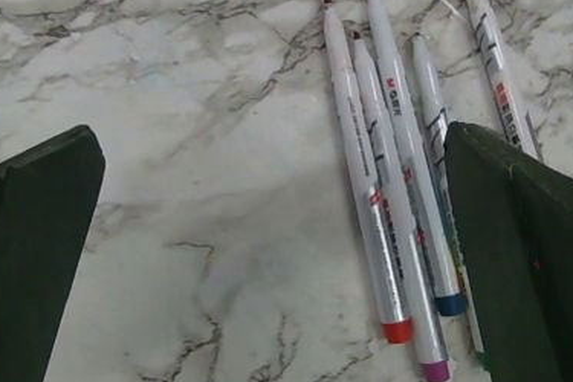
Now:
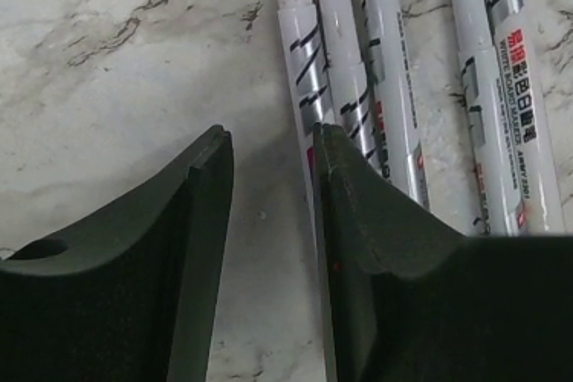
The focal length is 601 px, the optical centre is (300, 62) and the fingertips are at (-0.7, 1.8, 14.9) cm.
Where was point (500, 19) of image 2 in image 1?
[491, 75]
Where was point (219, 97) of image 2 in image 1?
[329, 130]
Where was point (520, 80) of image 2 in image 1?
[507, 115]
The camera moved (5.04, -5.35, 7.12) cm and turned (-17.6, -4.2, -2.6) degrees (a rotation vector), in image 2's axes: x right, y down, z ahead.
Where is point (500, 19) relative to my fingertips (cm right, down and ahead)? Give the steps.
Same point in image 1: (491, 75)
Lens distortion: small
With the camera's turn undone = (491, 75) rotated by (17.6, 4.2, 2.6) degrees = (553, -106)
Disparity in y = -106 - 19 = -125 px
Pixels from centre = -106 - 62 = -168 px
Depth = (focal length * move down - pixels from centre * move ahead) / disparity = (601 * (-5.35) - (-168) * 7.12) / (-125) = (-3215.35 - (-1196.16)) / (-125) = -2019.19 / (-125) = 16.2 cm
Right of the camera = (x - centre x) * depth / focal length = (500 - 300) * 16.2 / 601 = 5.4 cm
Down from the camera = (y - centre y) * depth / focal length = (19 - 62) * 16.2 / 601 = -1.2 cm
From the fingertips = (right, down, depth) - fingertips = (5.4, -1.2, 16.2) - (-0.7, 1.8, 14.9) = (6.1, -3.0, 1.3) cm
Between the fingers? no
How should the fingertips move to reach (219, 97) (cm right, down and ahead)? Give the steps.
Same point in image 1: (329, 130)
Lens distortion: small
With the camera's turn undone = (329, 130) rotated by (17.6, 4.2, 2.6) degrees = (375, -54)
Disparity in x = 375 - 219 = 156 px
Pixels from centre = 375 - 300 = 75 px
Depth = (focal length * move right - pixels from centre * move ahead) / disparity = (601 * 5.04 - 75 * 7.12) / 156 = (3029.04 - 534) / 156 = 2495.04 / 156 = 16.0 cm
Right of the camera = (x - centre x) * depth / focal length = (219 - 300) * 16.0 / 601 = -2.2 cm
Down from the camera = (y - centre y) * depth / focal length = (97 - 62) * 16.0 / 601 = 0.9 cm
From the fingertips = (right, down, depth) - fingertips = (-2.2, 0.9, 16.0) - (-0.7, 1.8, 14.9) = (-1.5, -0.9, 1.1) cm
Between the fingers? maybe
